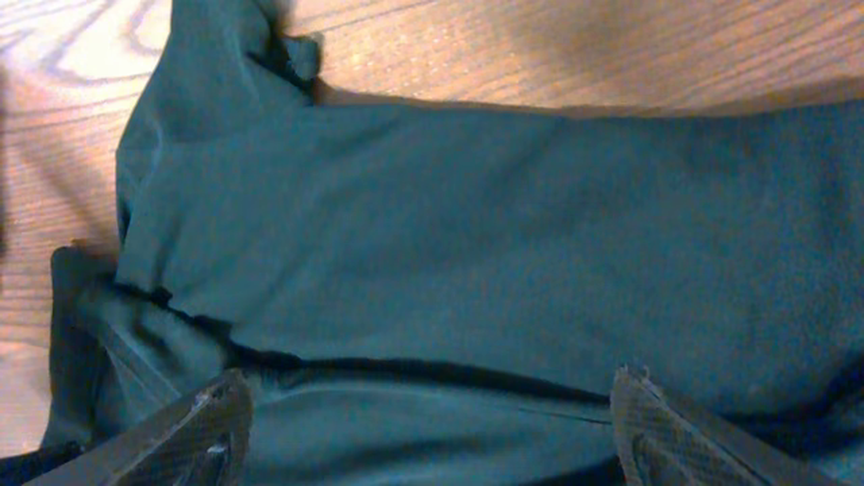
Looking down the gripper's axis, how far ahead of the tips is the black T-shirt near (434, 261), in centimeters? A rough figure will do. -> 18 cm
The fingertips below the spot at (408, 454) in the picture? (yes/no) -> no
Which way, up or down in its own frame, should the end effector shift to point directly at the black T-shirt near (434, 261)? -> down
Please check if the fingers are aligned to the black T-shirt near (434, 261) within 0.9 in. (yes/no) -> no
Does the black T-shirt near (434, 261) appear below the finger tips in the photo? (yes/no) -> no
